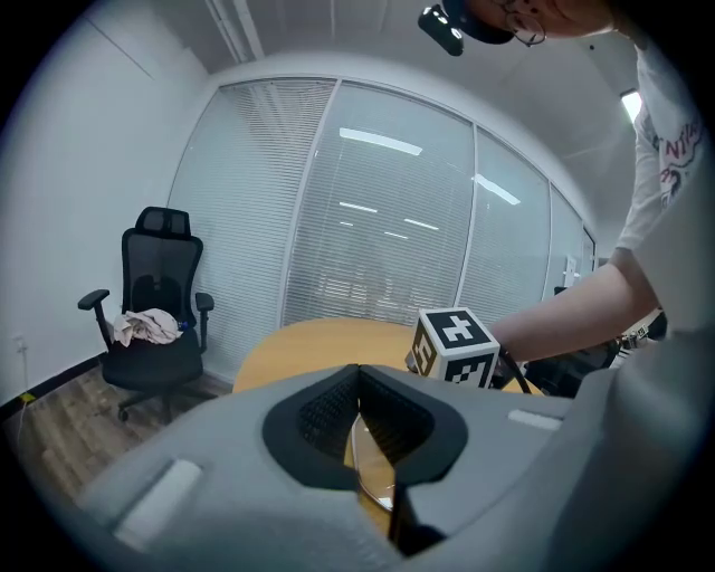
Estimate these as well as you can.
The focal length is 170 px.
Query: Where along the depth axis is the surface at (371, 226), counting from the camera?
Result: About 38.7 inches
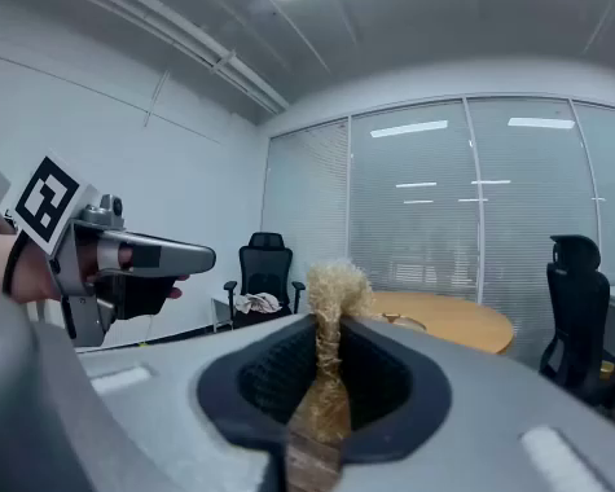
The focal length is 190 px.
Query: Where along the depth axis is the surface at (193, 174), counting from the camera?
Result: About 73.3 inches
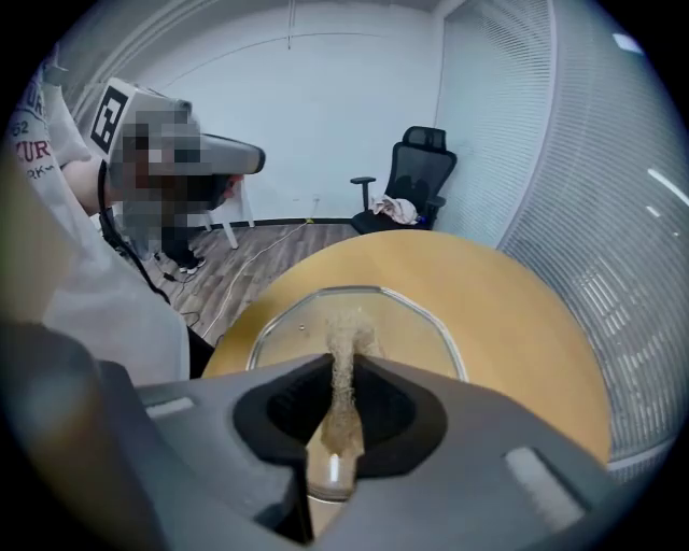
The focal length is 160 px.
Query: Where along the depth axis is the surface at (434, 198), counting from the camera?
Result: About 35.1 inches
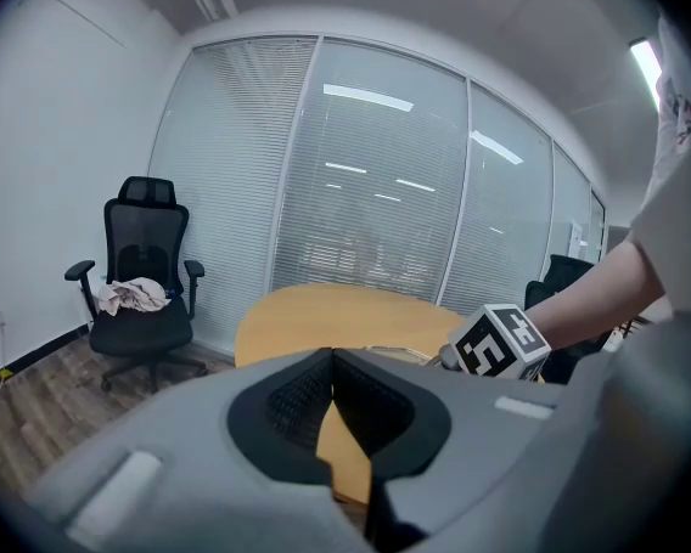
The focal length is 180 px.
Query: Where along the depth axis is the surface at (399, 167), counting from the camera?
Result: About 38.7 inches
